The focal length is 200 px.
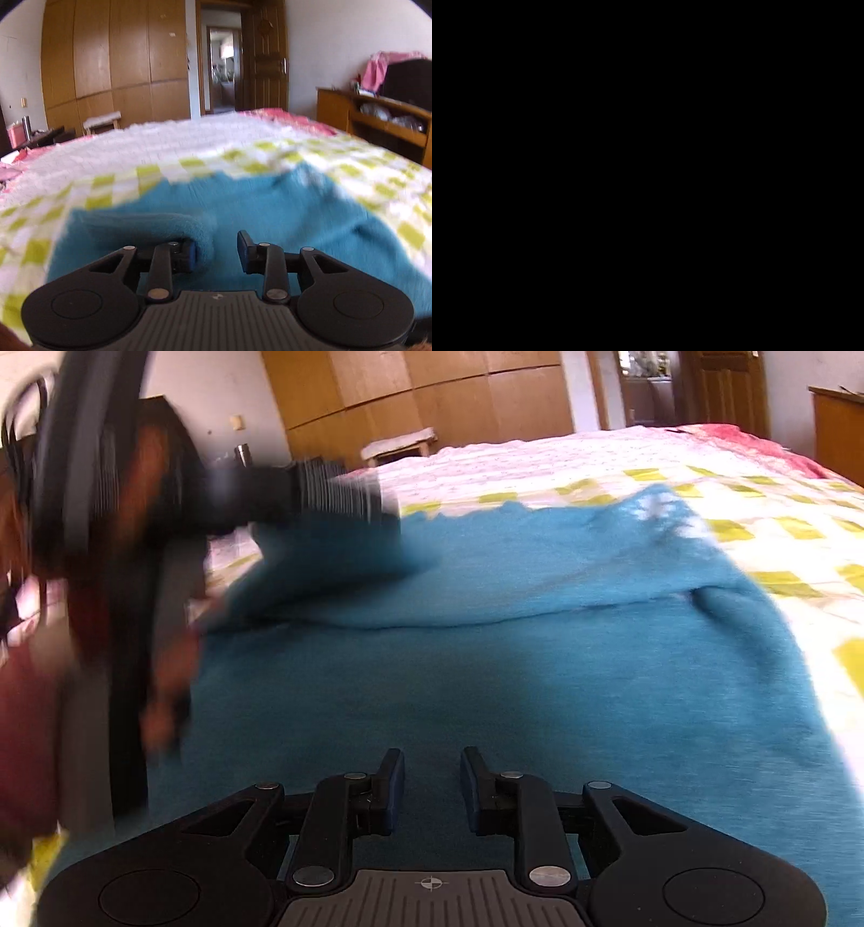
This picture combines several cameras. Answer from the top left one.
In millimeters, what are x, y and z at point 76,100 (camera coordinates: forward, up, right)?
(1579, 914, -1470)

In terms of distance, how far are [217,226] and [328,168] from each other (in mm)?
326

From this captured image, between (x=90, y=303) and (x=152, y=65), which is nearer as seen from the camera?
(x=90, y=303)

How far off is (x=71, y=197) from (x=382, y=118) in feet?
4.937

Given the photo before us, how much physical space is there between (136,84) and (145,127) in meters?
1.194

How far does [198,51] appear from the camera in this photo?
226.9 centimetres

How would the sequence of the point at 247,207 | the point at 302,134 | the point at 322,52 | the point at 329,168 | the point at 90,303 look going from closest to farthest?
the point at 90,303 < the point at 247,207 < the point at 329,168 < the point at 302,134 < the point at 322,52

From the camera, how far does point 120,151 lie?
62.7 cm

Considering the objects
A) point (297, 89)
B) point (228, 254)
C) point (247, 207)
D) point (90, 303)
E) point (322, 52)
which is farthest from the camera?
point (297, 89)

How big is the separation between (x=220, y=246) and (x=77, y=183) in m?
0.394

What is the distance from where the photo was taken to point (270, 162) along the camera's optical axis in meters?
0.454

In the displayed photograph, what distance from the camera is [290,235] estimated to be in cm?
22.7

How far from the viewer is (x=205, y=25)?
10.071 ft

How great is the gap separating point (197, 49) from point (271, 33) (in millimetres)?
1024

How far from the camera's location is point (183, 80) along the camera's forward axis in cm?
194.3

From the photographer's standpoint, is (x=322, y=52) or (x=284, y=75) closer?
(x=322, y=52)

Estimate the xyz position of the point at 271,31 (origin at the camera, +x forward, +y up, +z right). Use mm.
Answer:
(1983, 2057, 717)

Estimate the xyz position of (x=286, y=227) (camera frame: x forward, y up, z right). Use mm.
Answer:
(245, -50, 89)

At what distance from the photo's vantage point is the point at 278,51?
2029mm

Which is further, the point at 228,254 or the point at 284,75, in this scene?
the point at 284,75

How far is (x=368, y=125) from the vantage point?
1.015 metres

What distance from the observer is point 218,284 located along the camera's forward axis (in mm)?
175

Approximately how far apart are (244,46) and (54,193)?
10.685 ft
